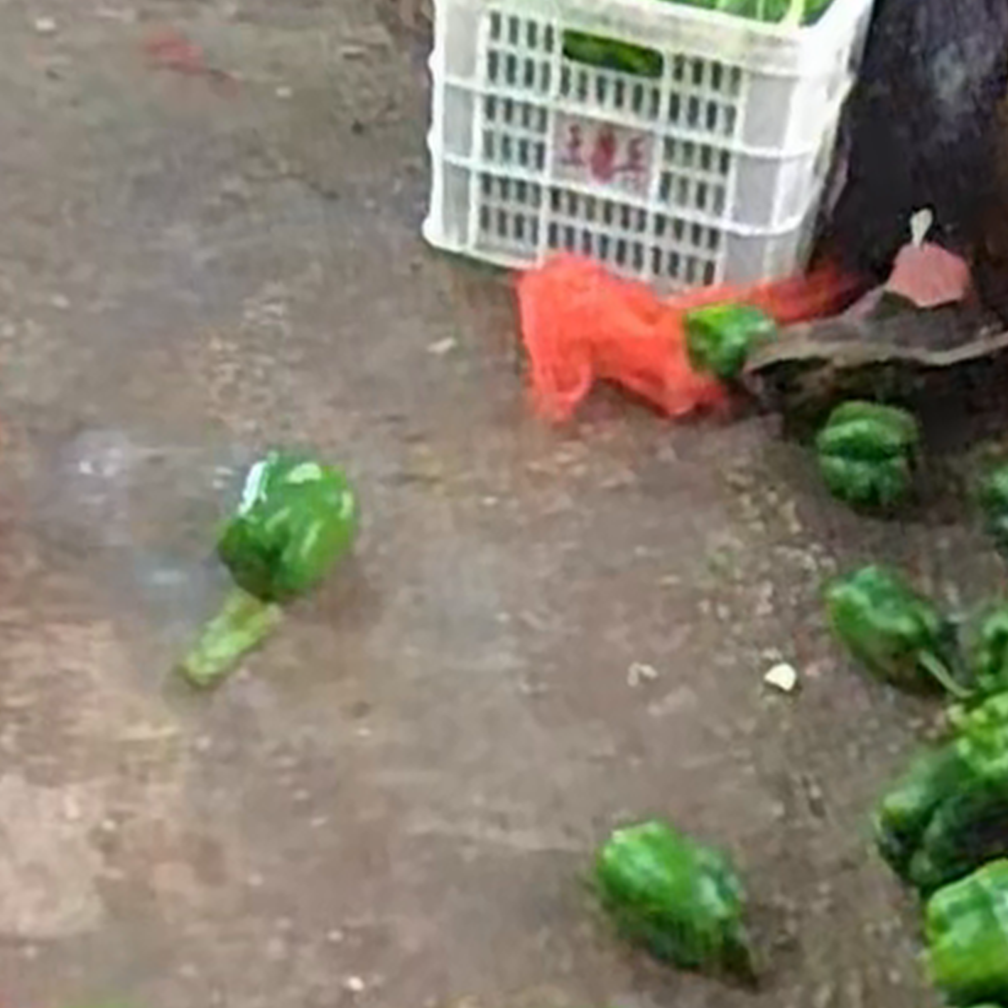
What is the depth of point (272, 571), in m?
1.068
